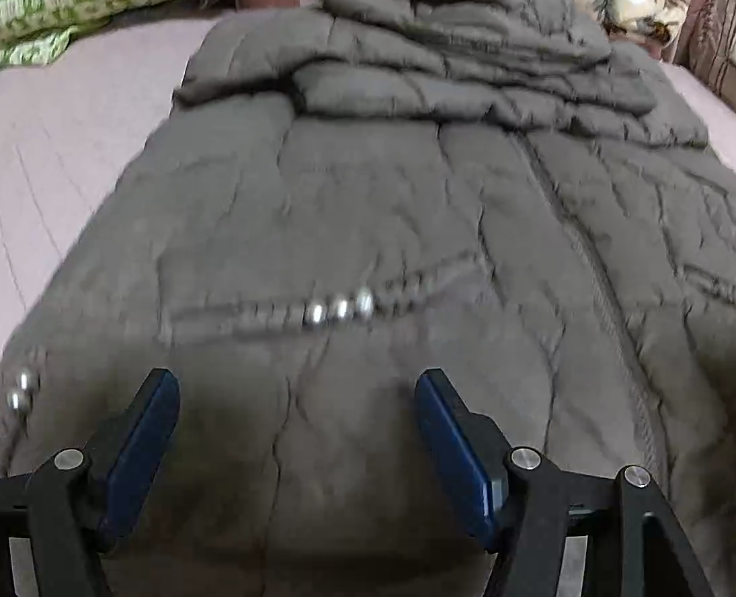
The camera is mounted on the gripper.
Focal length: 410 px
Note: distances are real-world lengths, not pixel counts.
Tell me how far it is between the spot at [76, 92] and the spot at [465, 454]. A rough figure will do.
52 centimeters
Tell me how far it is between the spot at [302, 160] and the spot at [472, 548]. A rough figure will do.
20 centimeters
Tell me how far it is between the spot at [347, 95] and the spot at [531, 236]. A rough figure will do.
14 centimeters
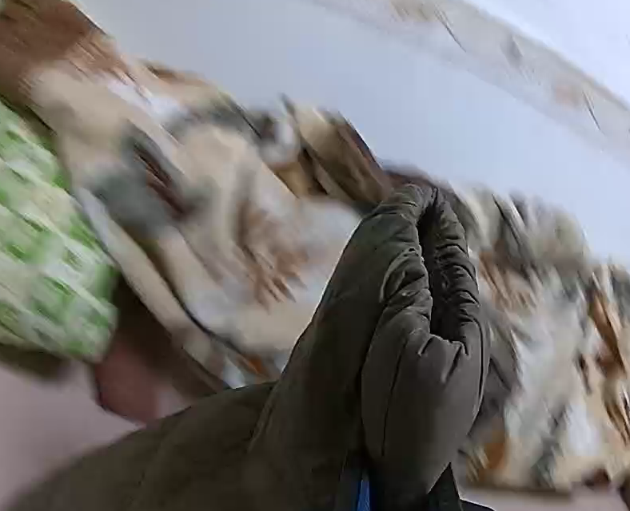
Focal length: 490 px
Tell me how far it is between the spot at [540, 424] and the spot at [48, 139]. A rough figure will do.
67 centimeters
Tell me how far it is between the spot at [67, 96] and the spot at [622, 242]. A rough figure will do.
96 centimeters
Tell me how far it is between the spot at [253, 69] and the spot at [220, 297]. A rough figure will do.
39 centimeters
